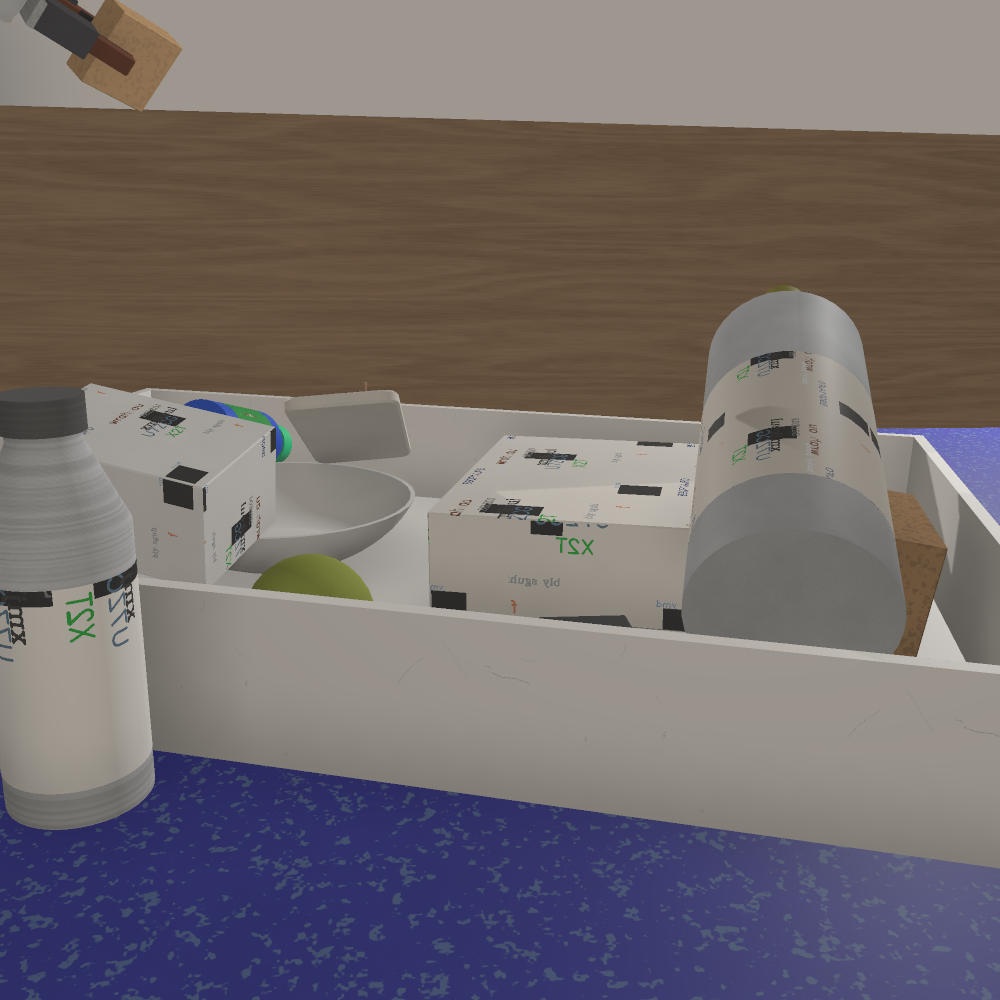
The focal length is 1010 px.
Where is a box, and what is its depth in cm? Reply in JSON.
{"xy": [567, 531], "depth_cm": 54.4}
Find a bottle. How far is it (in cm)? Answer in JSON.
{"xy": [67, 623], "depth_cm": 35.5}
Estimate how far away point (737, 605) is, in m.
0.416
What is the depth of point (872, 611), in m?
0.403
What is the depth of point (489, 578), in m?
0.561
